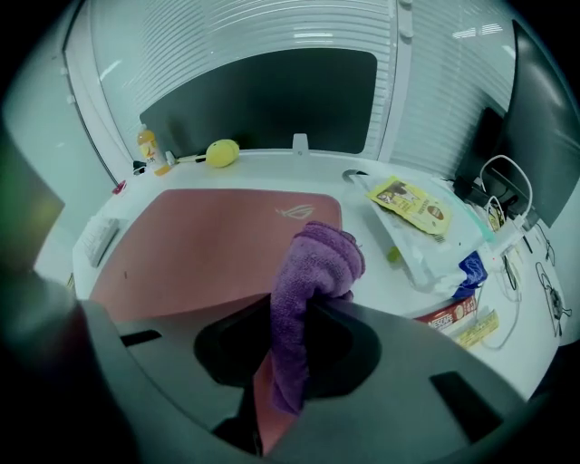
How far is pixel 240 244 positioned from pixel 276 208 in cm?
7.6

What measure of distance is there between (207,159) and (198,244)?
0.249 meters

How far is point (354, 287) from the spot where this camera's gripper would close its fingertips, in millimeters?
73

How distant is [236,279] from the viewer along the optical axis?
13.8 centimetres

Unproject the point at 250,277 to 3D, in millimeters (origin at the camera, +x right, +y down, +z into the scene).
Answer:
(-44, 52, 139)

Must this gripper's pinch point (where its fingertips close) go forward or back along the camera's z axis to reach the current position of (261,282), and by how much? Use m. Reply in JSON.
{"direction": "forward", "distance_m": 0.030}

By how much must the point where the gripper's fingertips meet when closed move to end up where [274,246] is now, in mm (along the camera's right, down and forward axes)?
(-15, -33, 57)

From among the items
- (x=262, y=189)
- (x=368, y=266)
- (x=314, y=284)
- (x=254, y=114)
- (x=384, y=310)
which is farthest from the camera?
(x=254, y=114)

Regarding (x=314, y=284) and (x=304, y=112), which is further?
(x=304, y=112)

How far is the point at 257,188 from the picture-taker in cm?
24.7

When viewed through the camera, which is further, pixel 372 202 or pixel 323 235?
pixel 372 202

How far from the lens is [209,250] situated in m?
0.163

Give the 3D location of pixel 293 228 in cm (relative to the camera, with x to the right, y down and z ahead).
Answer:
(0.1, -0.1, 17.9)

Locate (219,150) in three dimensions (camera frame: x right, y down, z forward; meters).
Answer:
(-0.174, -0.190, 0.282)

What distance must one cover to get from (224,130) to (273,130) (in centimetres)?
15.0

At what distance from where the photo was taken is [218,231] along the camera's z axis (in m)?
0.183

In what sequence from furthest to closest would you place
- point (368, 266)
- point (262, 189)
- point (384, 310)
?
1. point (262, 189)
2. point (368, 266)
3. point (384, 310)

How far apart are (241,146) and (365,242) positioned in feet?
1.318

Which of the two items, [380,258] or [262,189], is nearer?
[380,258]

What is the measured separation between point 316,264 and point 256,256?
8.9 cm

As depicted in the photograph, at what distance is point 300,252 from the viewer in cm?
9.4

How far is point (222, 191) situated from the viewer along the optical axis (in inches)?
9.81

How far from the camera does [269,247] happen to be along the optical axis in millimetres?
162

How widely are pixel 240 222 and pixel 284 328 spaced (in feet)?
0.496

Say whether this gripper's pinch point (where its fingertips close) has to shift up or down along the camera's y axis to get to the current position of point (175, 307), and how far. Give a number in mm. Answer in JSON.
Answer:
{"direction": "down", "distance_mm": 36}

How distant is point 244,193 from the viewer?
23.8 centimetres

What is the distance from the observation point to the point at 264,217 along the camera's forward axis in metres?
0.195
